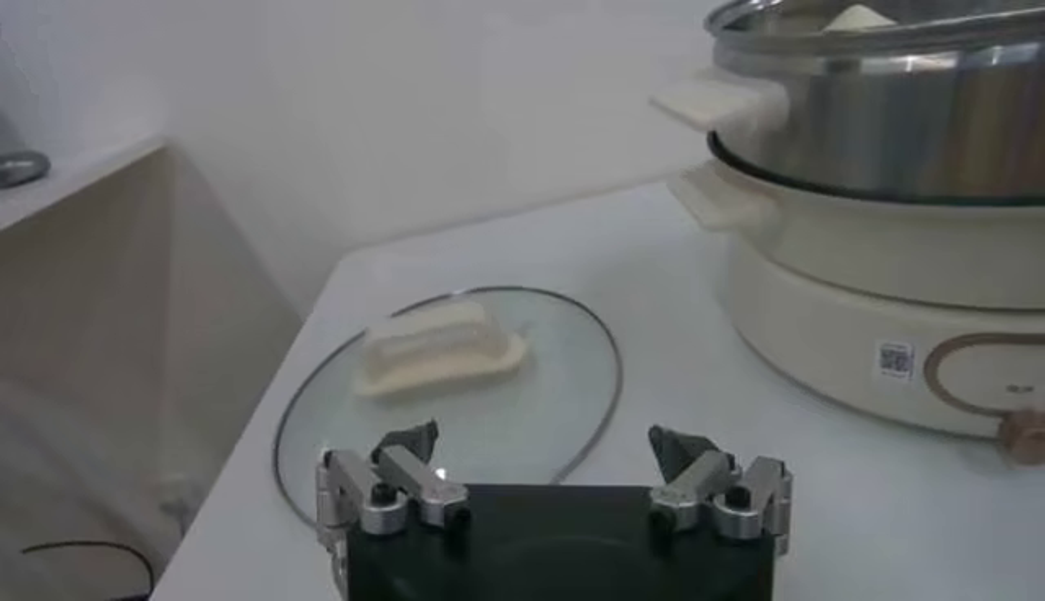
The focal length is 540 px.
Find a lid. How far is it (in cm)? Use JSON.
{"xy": [520, 418], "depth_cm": 38.8}
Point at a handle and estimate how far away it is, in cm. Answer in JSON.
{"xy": [715, 100], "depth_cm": 27.9}
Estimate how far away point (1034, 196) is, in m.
0.211
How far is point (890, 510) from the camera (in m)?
0.271
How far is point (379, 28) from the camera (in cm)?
59.3
